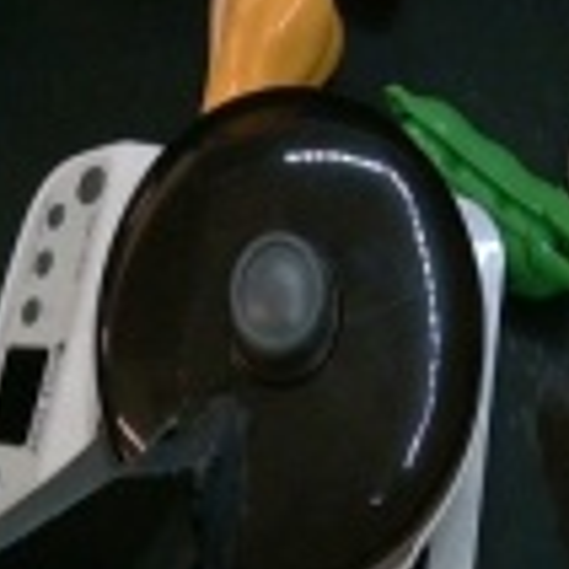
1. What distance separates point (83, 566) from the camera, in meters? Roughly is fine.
0.09m
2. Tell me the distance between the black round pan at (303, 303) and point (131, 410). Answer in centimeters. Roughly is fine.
5cm
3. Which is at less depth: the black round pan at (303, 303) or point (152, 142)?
the black round pan at (303, 303)
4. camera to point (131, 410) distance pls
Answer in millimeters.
235mm
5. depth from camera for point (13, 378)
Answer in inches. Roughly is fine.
12in
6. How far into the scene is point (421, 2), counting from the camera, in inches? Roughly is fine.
14in
